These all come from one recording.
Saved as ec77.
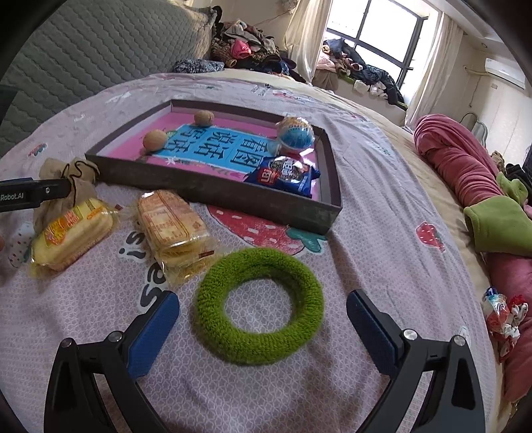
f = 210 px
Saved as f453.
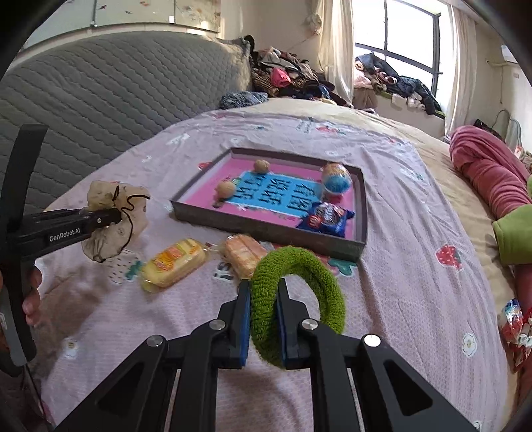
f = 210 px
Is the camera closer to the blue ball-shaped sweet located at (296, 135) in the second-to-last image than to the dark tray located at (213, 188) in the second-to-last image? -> Nope
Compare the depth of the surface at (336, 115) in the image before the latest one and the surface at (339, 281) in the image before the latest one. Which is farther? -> The surface at (336, 115) in the image before the latest one
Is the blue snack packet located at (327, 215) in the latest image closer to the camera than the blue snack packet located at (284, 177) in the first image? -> Nope
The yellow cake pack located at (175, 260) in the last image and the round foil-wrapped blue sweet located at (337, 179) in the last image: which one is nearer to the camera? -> The yellow cake pack
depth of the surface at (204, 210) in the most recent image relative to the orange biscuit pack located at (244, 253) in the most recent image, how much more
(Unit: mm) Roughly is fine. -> About 61 mm
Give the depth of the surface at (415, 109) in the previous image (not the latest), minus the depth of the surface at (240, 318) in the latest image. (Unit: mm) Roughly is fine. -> 1661 mm
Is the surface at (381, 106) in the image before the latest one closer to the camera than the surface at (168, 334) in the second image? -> Nope
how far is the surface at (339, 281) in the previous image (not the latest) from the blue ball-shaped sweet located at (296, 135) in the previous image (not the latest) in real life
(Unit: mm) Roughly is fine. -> About 191 mm
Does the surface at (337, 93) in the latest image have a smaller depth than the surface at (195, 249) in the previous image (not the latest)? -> Nope
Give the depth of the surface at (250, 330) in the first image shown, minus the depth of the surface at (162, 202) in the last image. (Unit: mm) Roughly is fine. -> -235 mm
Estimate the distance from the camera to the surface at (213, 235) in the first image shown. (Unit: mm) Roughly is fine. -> About 162 mm
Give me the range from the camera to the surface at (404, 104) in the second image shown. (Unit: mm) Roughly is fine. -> About 1757 mm
